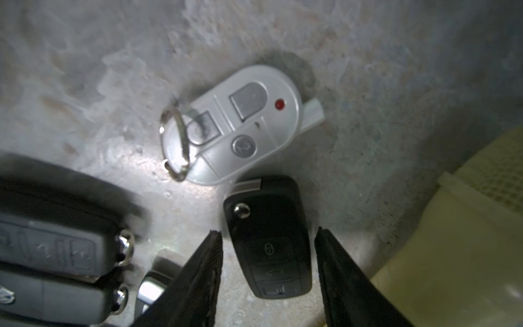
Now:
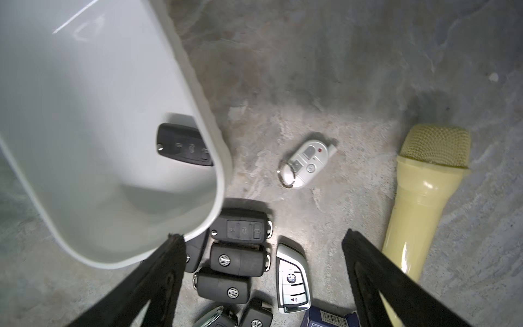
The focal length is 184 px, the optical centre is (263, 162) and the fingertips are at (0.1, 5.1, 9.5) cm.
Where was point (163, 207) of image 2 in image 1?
out of view
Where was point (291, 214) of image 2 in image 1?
[184, 225]
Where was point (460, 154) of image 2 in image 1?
out of view
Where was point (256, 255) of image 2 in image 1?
[84, 292]
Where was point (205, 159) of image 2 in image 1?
out of view
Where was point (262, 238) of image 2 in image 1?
[98, 268]
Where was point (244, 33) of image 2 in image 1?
out of view
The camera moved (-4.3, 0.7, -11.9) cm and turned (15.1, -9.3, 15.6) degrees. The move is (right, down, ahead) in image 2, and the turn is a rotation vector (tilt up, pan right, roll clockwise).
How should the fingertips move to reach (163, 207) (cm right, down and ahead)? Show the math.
Match in image 1: out of view, so can't triangulate
Depth by eye ≈ 21.1 cm
Right of the camera ≈ -11.4 cm
Down from the camera ≈ 4.8 cm
From the fingertips = (right, down, depth) − fingertips = (-11.4, 4.8, 21.1) − (0.1, 5.1, 9.5) = (-11.5, -0.3, 11.6) cm
Between the fingers? no
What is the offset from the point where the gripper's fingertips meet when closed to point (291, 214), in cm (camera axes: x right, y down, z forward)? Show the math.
Match in image 1: (184, 225)
Lens distortion: small
With the camera's turn undone = (184, 225) rotated by (-15.1, 9.3, -15.6) degrees = (236, 298)
Parallax in y = 298 − 214 = 84 px
Pixels from centre = 298 − 162 = 136 px
Depth = (focal length × move down − pixels from centre × move ahead) ÷ parallax = (184 × 0.7 − 136 × (-11.9)) ÷ 84 = (128.8 − (-1618.4)) ÷ 84 = 1747.2 ÷ 84 = 20.8 cm
Right of the camera ≈ 3.2 cm
Down from the camera ≈ 5.4 cm
From the fingertips = (right, down, depth) − fingertips = (3.2, 5.4, 20.8) − (0.1, 5.1, 9.5) = (3.1, 0.3, 11.3) cm
Between the fingers? no
